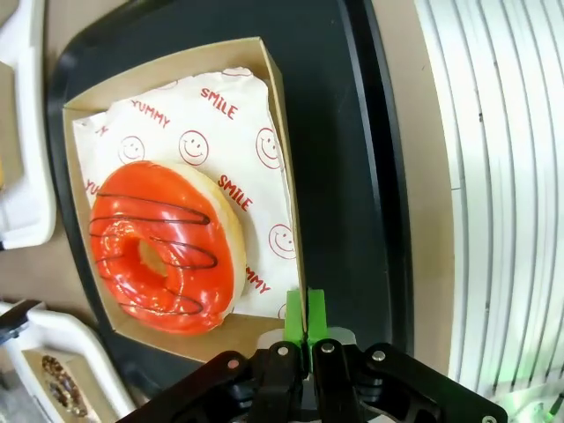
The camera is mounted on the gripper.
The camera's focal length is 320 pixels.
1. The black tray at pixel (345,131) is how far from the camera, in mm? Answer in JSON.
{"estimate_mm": 177}
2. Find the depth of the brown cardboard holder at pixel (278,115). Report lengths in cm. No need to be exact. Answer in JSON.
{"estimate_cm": 12}
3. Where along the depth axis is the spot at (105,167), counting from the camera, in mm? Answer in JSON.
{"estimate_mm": 153}
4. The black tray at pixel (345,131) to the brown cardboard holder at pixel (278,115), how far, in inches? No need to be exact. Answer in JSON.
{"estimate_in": 3}
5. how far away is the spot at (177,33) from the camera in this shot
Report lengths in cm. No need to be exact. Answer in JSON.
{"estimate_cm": 19}
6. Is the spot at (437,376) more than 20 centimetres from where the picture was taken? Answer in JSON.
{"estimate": false}
